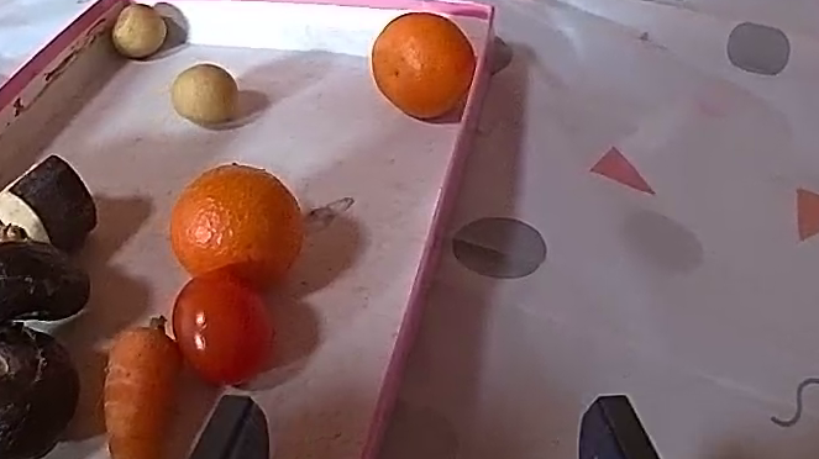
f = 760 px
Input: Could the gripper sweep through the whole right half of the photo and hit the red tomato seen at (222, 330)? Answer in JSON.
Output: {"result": "no"}
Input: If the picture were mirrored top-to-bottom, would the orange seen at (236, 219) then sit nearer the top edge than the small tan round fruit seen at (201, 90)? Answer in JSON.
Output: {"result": "yes"}
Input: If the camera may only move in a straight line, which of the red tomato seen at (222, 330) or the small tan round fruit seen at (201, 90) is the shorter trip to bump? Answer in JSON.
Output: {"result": "the red tomato"}
